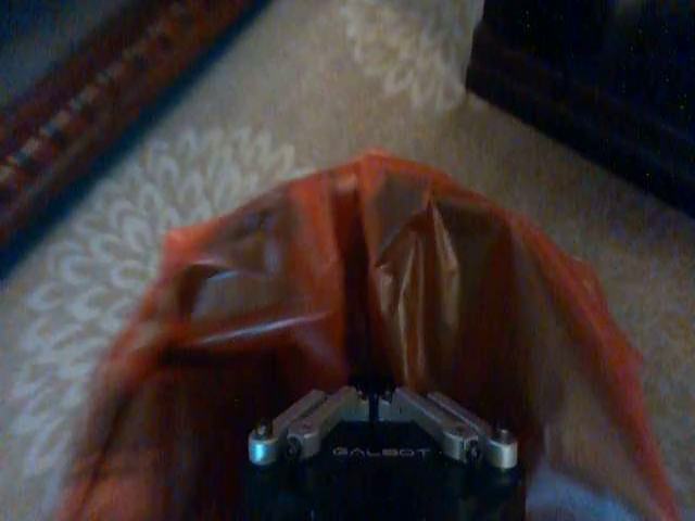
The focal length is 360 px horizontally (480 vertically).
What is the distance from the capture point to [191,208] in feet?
1.704

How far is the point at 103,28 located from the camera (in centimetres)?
43.9

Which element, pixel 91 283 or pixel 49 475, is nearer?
pixel 49 475

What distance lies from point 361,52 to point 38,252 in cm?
54.8

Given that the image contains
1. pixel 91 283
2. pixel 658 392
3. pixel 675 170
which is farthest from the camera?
pixel 91 283

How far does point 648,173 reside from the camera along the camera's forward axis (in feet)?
1.441

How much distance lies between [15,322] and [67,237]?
0.105 m

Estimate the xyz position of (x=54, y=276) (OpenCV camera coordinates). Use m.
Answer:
(-0.421, 0.012, 0.495)

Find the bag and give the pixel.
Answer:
(273, 294)

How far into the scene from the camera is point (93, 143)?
465mm

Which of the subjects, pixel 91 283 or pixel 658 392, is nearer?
pixel 658 392

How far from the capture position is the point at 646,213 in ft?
1.447

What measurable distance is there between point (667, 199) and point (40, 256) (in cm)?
85.0

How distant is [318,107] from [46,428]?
483 millimetres

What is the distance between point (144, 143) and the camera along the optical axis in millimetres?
572

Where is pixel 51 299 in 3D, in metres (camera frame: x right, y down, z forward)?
(-0.415, 0.036, 0.484)

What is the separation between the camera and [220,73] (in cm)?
61.9

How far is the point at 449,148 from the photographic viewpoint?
514 mm
